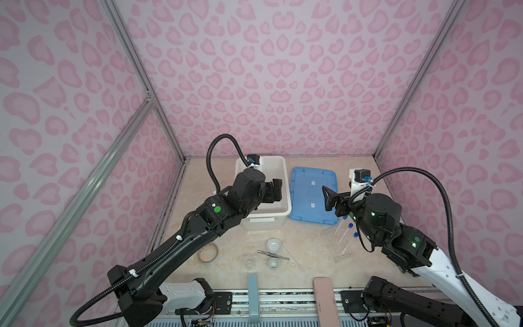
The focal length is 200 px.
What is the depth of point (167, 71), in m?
0.883
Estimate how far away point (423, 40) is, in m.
0.801
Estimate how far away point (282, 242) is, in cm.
89.2
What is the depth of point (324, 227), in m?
0.938
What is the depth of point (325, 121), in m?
1.089
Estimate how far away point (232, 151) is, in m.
1.244
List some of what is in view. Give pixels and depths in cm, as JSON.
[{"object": "metal tweezers", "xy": [272, 254], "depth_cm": 85.8}, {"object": "small white ceramic dish", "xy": [273, 263], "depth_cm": 83.2}, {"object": "glass stirring rod", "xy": [286, 249], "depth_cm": 88.0}]
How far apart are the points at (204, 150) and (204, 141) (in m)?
0.076
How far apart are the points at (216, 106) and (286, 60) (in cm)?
39.6
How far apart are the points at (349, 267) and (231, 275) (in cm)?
48.1
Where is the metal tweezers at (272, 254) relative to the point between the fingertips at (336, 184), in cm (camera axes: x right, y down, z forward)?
-20.3, 30.4, 20.3
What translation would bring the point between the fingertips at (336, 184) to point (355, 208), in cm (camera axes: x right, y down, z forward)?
1.5, 5.7, -11.1
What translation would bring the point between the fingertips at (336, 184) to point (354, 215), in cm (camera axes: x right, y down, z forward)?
1.0, 7.5, -11.5
